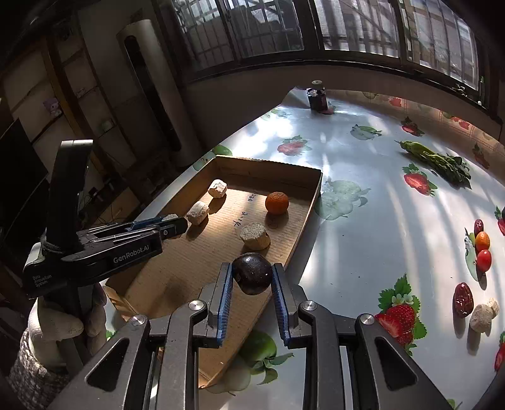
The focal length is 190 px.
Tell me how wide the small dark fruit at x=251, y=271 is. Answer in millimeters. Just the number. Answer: 24
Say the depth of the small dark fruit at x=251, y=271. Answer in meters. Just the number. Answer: 0.114
